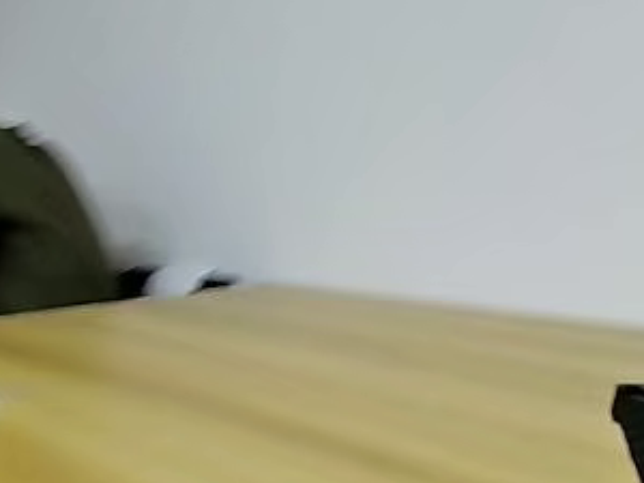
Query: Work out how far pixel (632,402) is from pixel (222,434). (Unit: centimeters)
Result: My estimate is 43.2 cm.
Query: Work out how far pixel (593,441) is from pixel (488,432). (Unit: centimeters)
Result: My estimate is 7.5 cm.
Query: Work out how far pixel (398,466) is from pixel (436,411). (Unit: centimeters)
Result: My estimate is 12.0 cm.
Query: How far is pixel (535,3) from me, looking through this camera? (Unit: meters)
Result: It's roughly 0.884 m from the lens.
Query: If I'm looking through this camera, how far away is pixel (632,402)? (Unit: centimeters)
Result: Estimated at 9.0 cm.
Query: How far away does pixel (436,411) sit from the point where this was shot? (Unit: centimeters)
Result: The camera is 53.6 cm from pixel (436,411).
